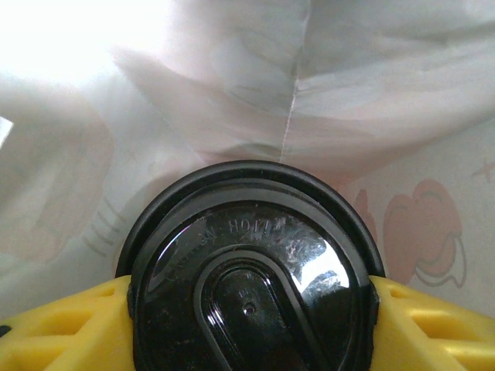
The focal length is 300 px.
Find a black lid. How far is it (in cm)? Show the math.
Pixel: (251, 259)
Edge pixels: (118, 265), (381, 265)
Apparent size = 381 - 118 = 263 px
True size ≈ 8.0 cm
Distance = focal length × true size / apparent size = 300 × 8.0 / 263 = 9.1 cm
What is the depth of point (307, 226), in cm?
8.5
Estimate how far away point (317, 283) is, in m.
0.084
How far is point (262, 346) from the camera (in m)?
0.082
